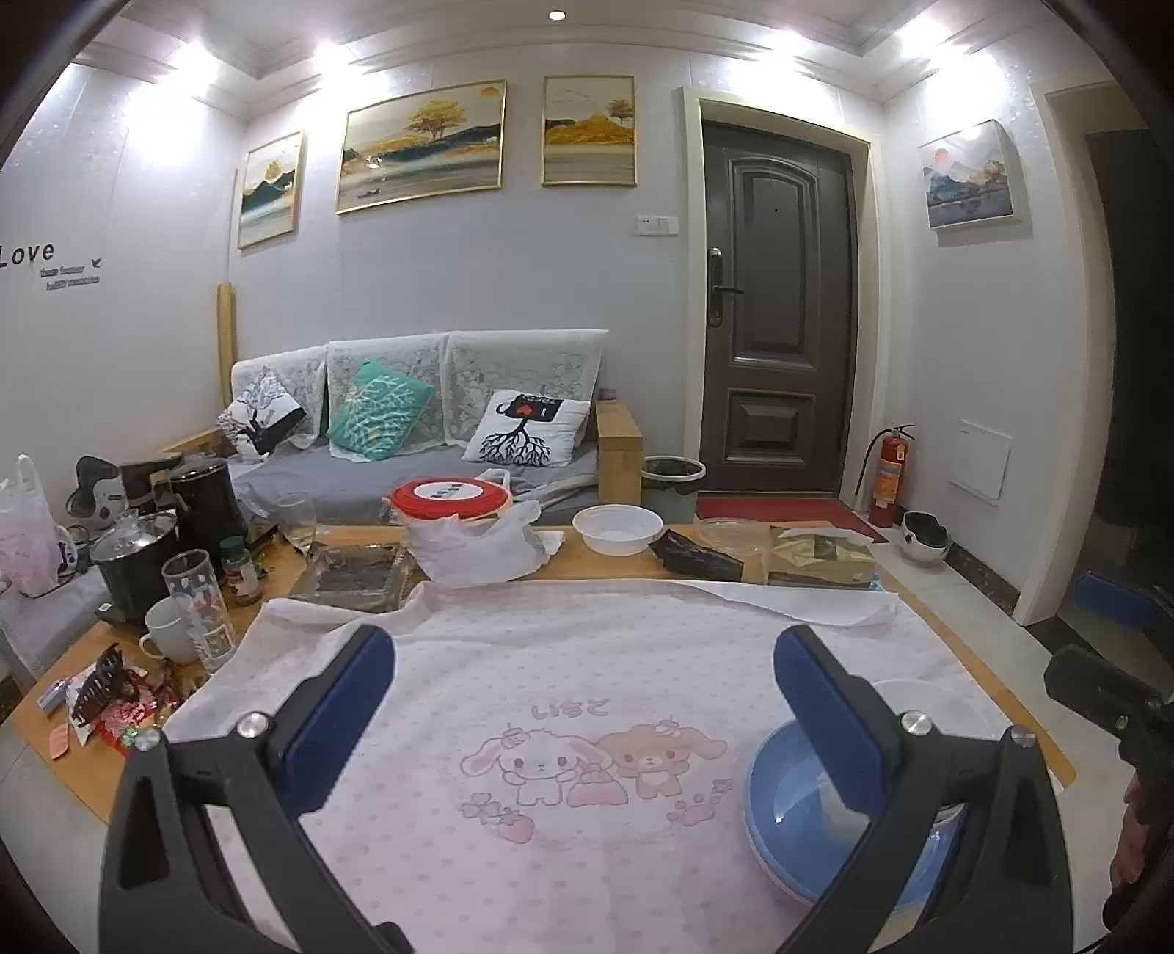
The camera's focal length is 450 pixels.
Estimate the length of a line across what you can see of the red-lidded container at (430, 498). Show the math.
Physical size ≈ 17.8 cm
Edges: (384, 498), (511, 498)
Size in the image = 511 - 384 = 127 px
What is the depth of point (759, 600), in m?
0.526
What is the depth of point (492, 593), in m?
0.561
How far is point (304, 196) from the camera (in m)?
1.432
